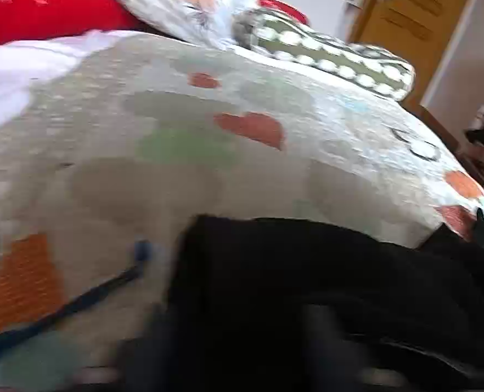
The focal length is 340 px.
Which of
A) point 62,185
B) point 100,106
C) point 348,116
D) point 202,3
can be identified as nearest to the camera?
point 62,185

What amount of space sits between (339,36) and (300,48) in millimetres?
2260

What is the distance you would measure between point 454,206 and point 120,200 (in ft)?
1.37

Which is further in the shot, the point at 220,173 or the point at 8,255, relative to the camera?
the point at 220,173

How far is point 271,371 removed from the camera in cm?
14.0

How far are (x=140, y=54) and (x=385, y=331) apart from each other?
53.1cm

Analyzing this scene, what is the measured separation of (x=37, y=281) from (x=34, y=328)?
35 millimetres

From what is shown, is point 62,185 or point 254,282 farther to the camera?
point 62,185

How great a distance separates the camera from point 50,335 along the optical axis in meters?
0.15

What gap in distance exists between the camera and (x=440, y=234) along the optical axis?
11.84 inches

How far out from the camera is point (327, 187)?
34.8 cm

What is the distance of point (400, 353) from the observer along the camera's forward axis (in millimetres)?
140

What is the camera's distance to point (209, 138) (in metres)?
0.36

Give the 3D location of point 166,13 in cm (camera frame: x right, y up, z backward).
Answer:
(-14.8, 37.4, -59.9)

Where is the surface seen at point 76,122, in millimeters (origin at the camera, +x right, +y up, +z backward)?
(-175, 83, -326)

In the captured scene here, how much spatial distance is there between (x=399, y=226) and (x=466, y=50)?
314.5 cm

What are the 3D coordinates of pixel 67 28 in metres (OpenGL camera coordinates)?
(-0.343, 0.346, -0.550)

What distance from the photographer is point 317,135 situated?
0.45m

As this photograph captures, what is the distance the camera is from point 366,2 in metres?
2.41

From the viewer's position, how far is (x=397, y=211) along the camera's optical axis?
1.161ft

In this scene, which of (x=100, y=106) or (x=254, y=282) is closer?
(x=254, y=282)

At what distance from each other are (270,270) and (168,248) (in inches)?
3.31

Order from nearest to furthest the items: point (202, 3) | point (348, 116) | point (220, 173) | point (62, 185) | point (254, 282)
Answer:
point (254, 282) → point (62, 185) → point (220, 173) → point (348, 116) → point (202, 3)
